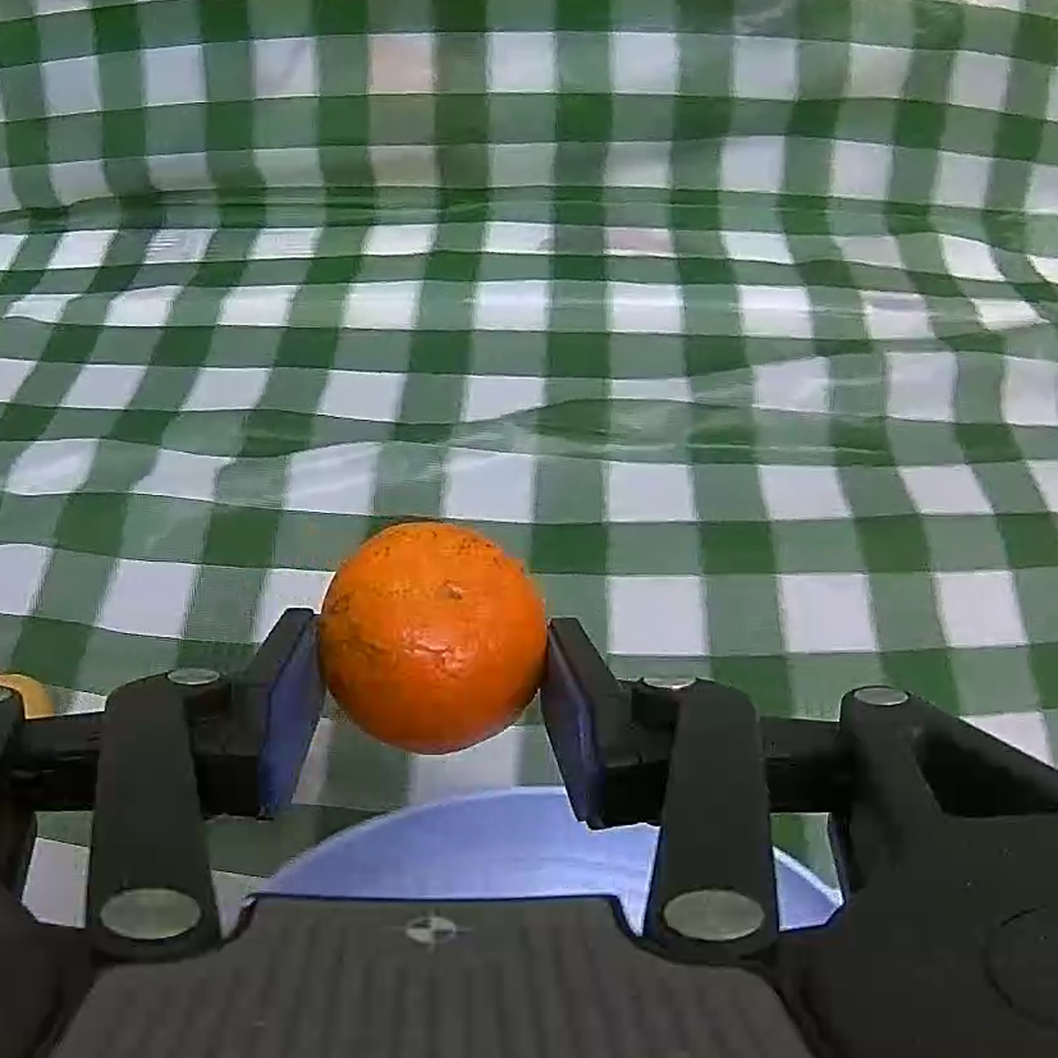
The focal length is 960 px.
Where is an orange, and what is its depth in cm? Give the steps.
Pixel: (431, 619)
Edge pixels: (350, 556), (513, 719)
Apparent span = √((513 − 350)² + (719 − 556)²) = 231 px
Actual span ≈ 3.5 cm
Depth = focal length × actual span ÷ apparent span = 960 × 3.5 ÷ 231 = 14.5 cm
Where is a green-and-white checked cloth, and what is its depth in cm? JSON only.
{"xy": [801, 95], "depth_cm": 45.2}
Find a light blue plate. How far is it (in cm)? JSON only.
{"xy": [495, 844], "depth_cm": 25.0}
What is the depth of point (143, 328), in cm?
46.1
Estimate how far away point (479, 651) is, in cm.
13.4
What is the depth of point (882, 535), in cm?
33.6
